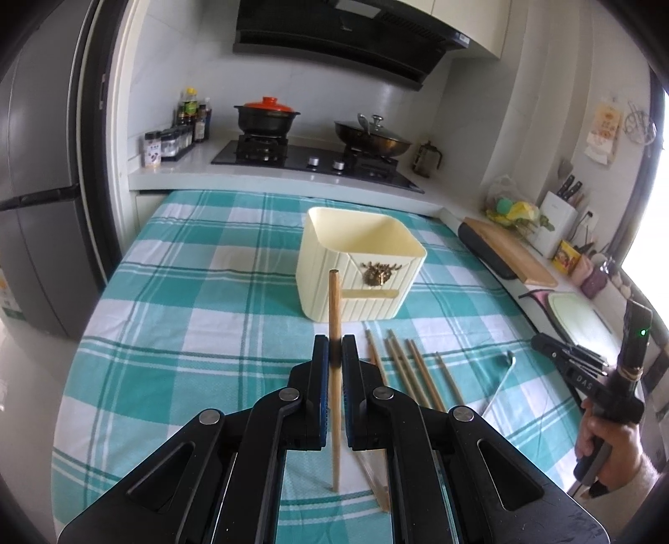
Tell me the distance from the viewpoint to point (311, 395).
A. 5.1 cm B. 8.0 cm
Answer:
B
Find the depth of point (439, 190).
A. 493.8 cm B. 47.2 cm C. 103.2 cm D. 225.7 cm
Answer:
C
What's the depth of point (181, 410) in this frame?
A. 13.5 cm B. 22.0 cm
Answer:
B
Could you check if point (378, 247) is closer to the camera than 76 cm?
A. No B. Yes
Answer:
B
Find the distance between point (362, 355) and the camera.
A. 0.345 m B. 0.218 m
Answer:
A
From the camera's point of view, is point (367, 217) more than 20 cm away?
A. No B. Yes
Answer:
B
